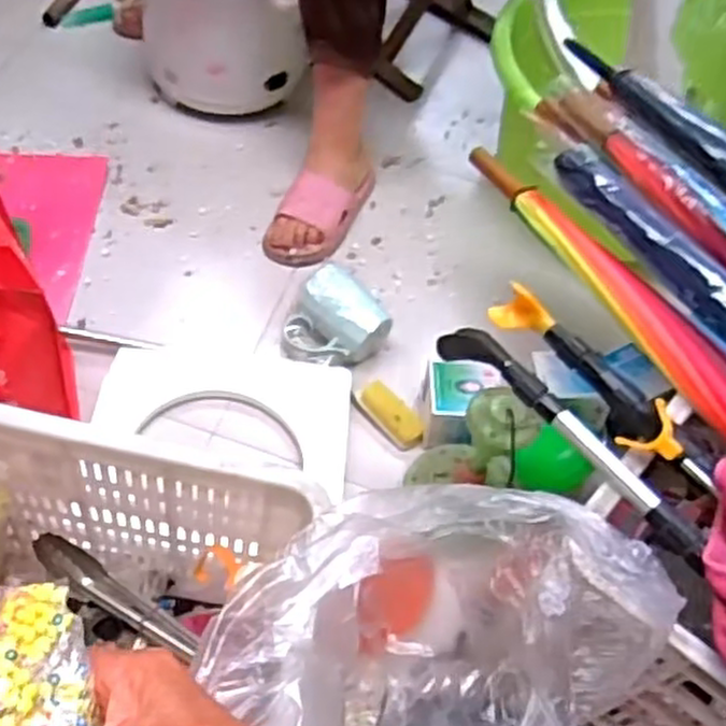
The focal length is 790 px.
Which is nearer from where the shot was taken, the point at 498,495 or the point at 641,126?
the point at 498,495

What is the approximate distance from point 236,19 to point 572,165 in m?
0.62

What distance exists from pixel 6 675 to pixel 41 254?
92.8 cm

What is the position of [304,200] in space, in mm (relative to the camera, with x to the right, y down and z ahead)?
(-88, -217, 1158)

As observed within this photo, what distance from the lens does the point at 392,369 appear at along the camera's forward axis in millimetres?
1088

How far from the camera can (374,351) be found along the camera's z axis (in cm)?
107.1

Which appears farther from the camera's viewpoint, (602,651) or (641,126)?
(641,126)

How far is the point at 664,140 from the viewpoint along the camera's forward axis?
855 millimetres

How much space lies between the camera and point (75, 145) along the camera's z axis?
4.137ft

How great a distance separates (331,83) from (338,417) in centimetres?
46.2

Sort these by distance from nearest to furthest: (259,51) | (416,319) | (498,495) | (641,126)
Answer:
(498,495) → (641,126) → (416,319) → (259,51)

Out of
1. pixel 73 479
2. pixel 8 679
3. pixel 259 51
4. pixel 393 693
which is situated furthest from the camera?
pixel 259 51

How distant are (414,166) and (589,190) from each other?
0.50 m

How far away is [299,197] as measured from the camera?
1.16 metres

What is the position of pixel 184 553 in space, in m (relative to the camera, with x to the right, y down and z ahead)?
(-0.172, 0.183, 0.725)

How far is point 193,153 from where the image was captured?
4.240 feet

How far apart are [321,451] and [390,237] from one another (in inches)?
16.11

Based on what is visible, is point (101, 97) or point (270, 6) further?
point (101, 97)

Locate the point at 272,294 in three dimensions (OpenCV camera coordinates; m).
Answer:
(-0.129, -0.090, 1.119)

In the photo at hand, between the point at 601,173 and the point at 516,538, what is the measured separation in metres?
0.40

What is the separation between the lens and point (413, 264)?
1188mm

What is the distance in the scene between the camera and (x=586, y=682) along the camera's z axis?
23.09 inches

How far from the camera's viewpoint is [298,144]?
132.0 cm
